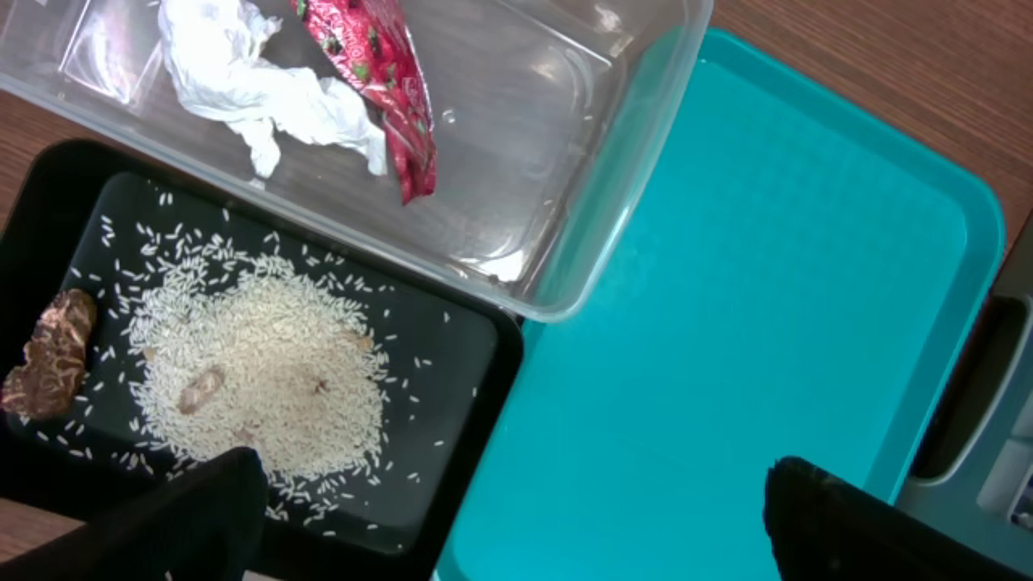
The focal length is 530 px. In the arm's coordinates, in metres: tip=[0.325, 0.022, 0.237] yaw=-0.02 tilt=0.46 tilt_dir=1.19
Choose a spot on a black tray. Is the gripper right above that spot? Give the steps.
Black tray: pixel (87, 183)
Where the gripper would land: (452, 332)
Gap right in the picture ~ -0.203 m
Gap up in the picture ~ 0.087 m
Picture right, in the arm's axes = (cos(yaw), sin(yaw)) = (cos(-0.02), sin(-0.02)) = (1.000, -0.020)
Picture up, in the arm's axes = (-sin(yaw), cos(yaw)) = (0.020, 1.000)
Move = gap right * picture right + gap up * picture up = -0.203 * (1.000, -0.020) + 0.087 * (0.020, 1.000) = (-0.201, 0.091) m
Target = tip + move = (0.325, 0.022) + (-0.201, 0.091) = (0.124, 0.113) m
Length of the move = sqrt((-0.201)**2 + 0.091**2) = 0.221 m
Lined up (within 0.02 m)? 0.221 >= 0.02, so no
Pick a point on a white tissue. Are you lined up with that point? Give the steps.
White tissue: pixel (255, 96)
Where the gripper would land: (452, 332)
Gap right in the picture ~ -0.106 m
Gap up in the picture ~ 0.131 m
Picture right, in the arm's axes = (cos(yaw), sin(yaw)) = (cos(-0.02), sin(-0.02)) = (1.000, -0.020)
Picture up, in the arm's axes = (-sin(yaw), cos(yaw)) = (0.020, 1.000)
Move = gap right * picture right + gap up * picture up = -0.106 * (1.000, -0.020) + 0.131 * (0.020, 1.000) = (-0.103, 0.133) m
Target = tip + move = (0.325, 0.022) + (-0.103, 0.133) = (0.222, 0.155) m
Length of the move = sqrt((-0.103)**2 + 0.133**2) = 0.168 m
Lined up (within 0.02 m)? 0.168 >= 0.02, so no
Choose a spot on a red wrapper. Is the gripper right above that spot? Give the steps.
Red wrapper: pixel (357, 26)
Where the gripper would land: (452, 332)
Gap right in the picture ~ -0.053 m
Gap up in the picture ~ 0.171 m
Picture right, in the arm's axes = (cos(yaw), sin(yaw)) = (cos(-0.02), sin(-0.02)) = (1.000, -0.020)
Picture up, in the arm's axes = (-sin(yaw), cos(yaw)) = (0.020, 1.000)
Move = gap right * picture right + gap up * picture up = -0.053 * (1.000, -0.020) + 0.171 * (0.020, 1.000) = (-0.050, 0.172) m
Target = tip + move = (0.325, 0.022) + (-0.050, 0.172) = (0.275, 0.194) m
Length of the move = sqrt((-0.050)**2 + 0.172**2) = 0.179 m
Lined up (within 0.02 m)? 0.179 >= 0.02, so no
